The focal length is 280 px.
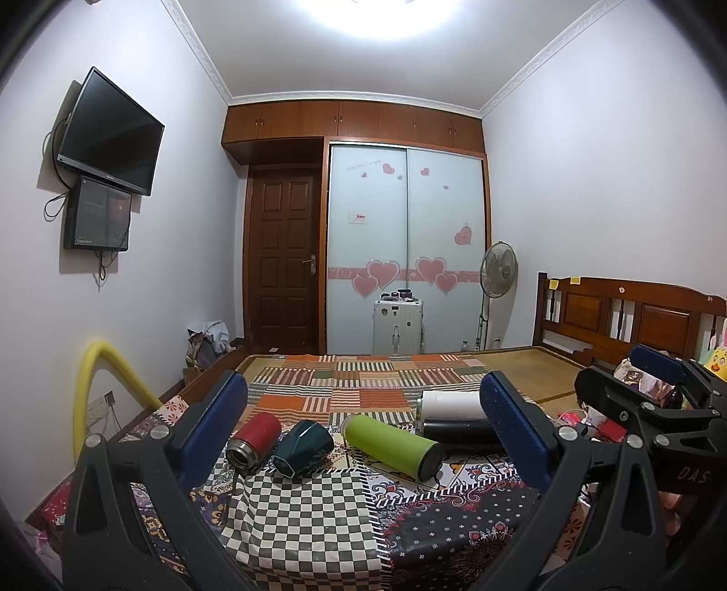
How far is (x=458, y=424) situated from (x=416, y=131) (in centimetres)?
257.6

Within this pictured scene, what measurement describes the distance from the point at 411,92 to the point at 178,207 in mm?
2233

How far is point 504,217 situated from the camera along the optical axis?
218.4 centimetres

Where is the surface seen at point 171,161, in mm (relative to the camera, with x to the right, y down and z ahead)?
(-1271, -871, 1368)

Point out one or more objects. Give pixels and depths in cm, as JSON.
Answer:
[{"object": "bed", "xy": [536, 364], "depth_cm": 133.8}, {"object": "patchwork cover", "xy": [318, 514], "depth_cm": 27.2}]

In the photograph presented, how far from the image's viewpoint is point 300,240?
2.899 meters

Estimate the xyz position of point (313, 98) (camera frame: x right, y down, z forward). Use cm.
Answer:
(-47.2, -182.7, 213.3)

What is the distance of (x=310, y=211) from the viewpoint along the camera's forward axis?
9.439 feet

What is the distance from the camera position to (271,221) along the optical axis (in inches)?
112.64

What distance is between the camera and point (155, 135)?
102.6cm

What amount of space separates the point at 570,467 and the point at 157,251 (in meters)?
1.898

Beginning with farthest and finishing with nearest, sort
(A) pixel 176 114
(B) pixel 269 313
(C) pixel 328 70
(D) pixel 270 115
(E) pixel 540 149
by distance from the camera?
(B) pixel 269 313
(D) pixel 270 115
(C) pixel 328 70
(E) pixel 540 149
(A) pixel 176 114

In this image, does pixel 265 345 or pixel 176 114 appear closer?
pixel 176 114

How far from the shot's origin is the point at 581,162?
1160mm

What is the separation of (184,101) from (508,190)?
265.7cm

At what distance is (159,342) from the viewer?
1384 mm

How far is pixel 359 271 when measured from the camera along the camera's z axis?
93.96 inches

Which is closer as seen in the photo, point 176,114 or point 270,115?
point 176,114
